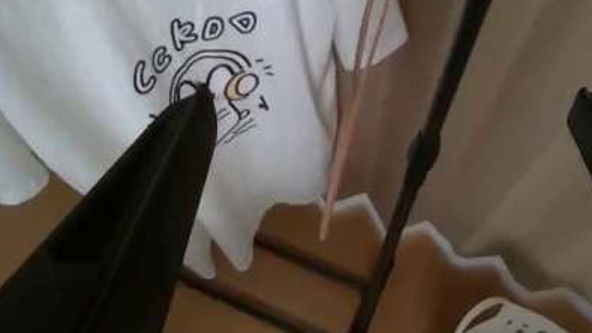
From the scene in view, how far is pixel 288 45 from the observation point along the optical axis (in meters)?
0.667

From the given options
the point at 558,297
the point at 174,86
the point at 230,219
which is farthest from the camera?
the point at 558,297

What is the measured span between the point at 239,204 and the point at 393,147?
37.3 cm

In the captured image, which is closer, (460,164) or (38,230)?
(460,164)

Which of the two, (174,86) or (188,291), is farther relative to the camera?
(188,291)

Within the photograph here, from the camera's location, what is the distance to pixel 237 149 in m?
0.811

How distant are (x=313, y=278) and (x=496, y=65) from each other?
0.774m

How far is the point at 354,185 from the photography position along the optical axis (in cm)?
130.0

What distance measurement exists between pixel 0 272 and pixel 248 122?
91.8cm

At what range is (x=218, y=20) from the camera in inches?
23.41

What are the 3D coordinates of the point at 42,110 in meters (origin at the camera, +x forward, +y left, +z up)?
(0.548, 0.269, 0.062)

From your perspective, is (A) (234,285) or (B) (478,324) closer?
(B) (478,324)

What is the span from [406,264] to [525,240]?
13.35 inches

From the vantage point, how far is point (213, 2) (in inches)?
22.41

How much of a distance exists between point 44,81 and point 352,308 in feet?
3.094

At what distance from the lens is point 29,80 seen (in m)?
0.515

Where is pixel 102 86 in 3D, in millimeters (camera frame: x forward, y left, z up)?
(567, 216, 92)

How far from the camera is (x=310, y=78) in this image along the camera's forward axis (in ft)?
2.450

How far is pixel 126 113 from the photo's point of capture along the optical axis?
23.89 inches

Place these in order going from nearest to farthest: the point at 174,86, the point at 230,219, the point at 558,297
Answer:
the point at 174,86 → the point at 230,219 → the point at 558,297

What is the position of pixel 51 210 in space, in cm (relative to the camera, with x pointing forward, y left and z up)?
(141.0, 65.9, -11.7)

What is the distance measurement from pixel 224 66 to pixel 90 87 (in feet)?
0.547

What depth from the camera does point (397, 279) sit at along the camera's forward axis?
1.286 m
